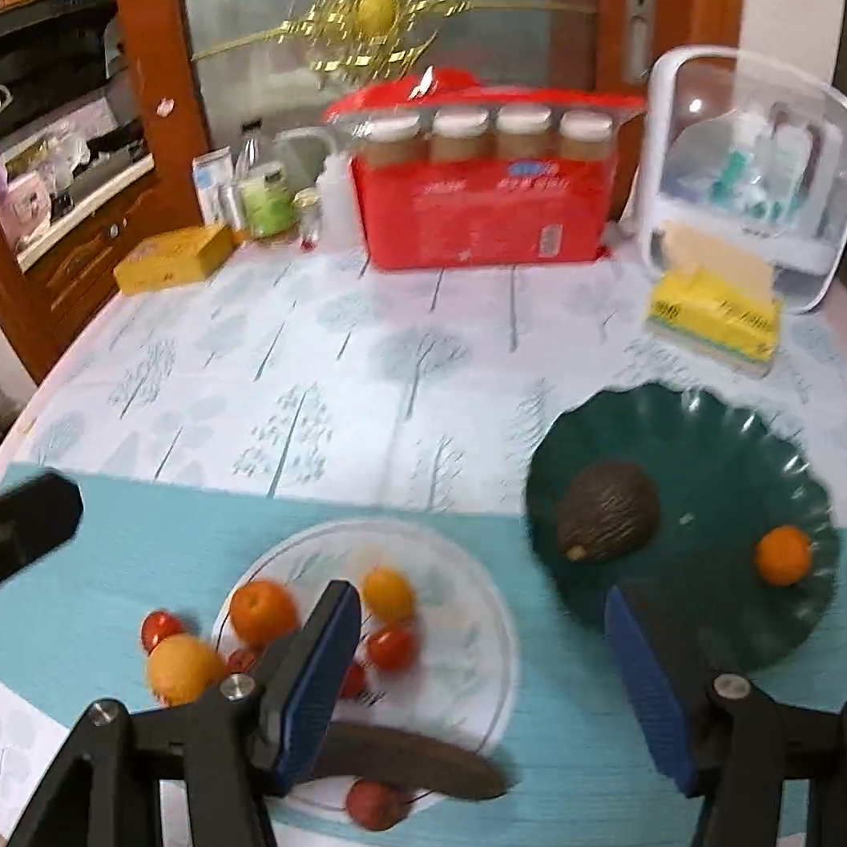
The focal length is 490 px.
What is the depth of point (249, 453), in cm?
37.7
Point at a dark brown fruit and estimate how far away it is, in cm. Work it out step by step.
Position in the image: (610, 511)
Endpoints: (553, 517), (660, 507)
Size in pixels = sqrt((660 - 553)^2 + (517 - 507)^2) = 107 px
Actual size: about 6.7 cm
Distance = focal length * actual size / size in pixels = 490 * 6.7 / 107 = 30.7 cm
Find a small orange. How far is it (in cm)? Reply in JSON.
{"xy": [784, 555], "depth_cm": 27.4}
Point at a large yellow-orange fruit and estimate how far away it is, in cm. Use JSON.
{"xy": [183, 667], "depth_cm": 22.3}
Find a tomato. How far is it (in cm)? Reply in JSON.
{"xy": [161, 627], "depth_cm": 25.5}
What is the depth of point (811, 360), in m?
0.448
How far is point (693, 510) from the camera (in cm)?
33.0
